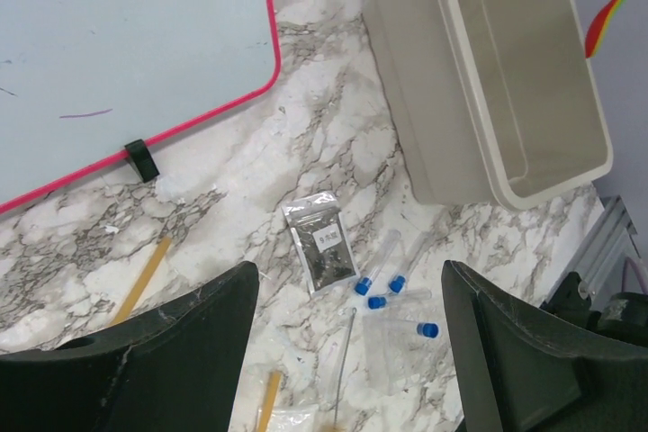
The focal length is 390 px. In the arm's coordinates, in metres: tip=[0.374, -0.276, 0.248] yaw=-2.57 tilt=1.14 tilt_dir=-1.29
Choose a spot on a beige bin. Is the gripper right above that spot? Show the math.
Beige bin: at (453, 49)
Going straight down, the gripper lands at: (222, 283)
Offset right in the picture ≈ 0.146 m
Offset up in the picture ≈ 0.196 m
Picture right, in the arm's axes = (cos(yaw), sin(yaw)) = (cos(-2.57), sin(-2.57)) = (-0.841, -0.541)
Picture up, in the arm's axes = (-sin(yaw), cos(yaw)) = (0.541, -0.841)
Move = offset right * picture right + offset up * picture up = 0.146 * (-0.841, -0.541) + 0.196 * (0.541, -0.841) = (-0.017, -0.244) m
New position = tip + move = (0.374, -0.276) + (-0.017, -0.244) = (0.357, -0.520) m
Distance to move = sqrt((-0.017)^2 + (-0.244)^2) = 0.245 m
Lined up (within 0.02 m)? 0.245 >= 0.02, so no
